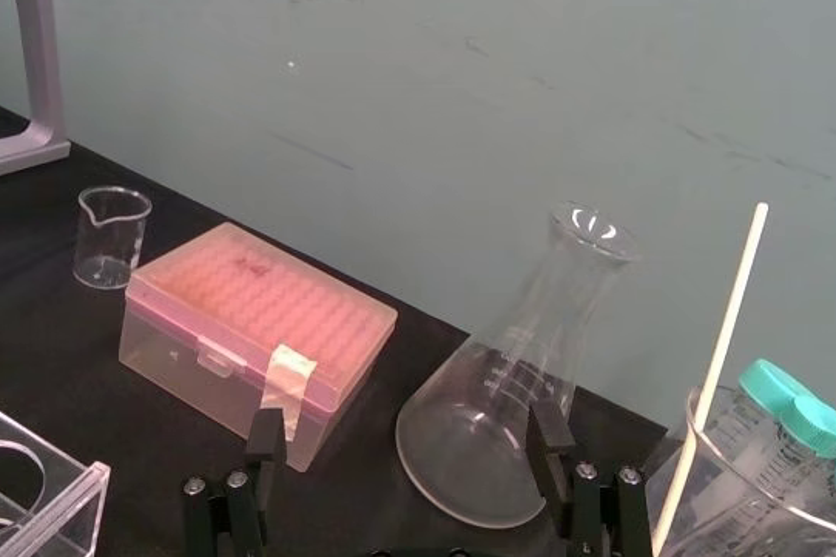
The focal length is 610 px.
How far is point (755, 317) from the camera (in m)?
0.618
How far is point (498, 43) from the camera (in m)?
0.620
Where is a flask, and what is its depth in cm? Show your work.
Position in the image: (520, 371)
Endpoints: (452, 515), (563, 206)
Apparent span = √((563 − 452)² + (515 − 206)²) = 328 px
True span ≈ 15.6 cm
Depth = focal length × true span ÷ apparent span = 610 × 15.6 ÷ 328 = 29.0 cm
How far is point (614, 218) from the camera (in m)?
0.636
